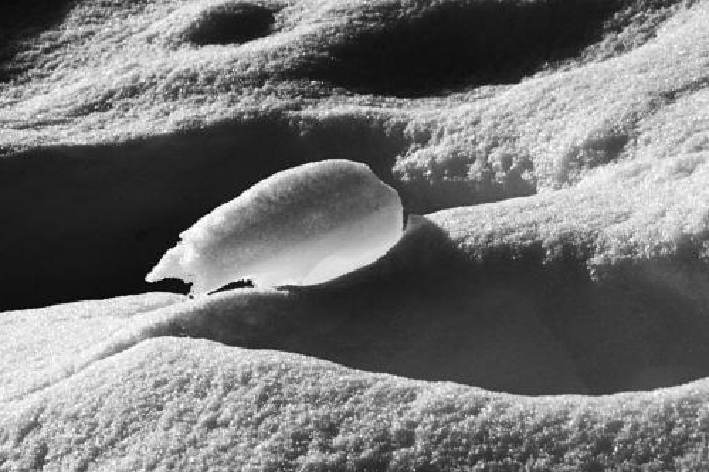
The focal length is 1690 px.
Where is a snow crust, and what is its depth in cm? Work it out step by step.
Position in the image: (291, 228)
Edge pixels: (146, 277), (399, 200)
Size in pixels = sqrt((399 - 146)^2 + (277 - 200)^2) = 264 px
Actual size: about 23.0 cm
Distance = focal length * actual size / size in pixels = 1690 * 23.0 / 264 = 147.2 cm
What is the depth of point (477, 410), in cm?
122.7
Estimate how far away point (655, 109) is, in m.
1.624
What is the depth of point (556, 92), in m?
1.745
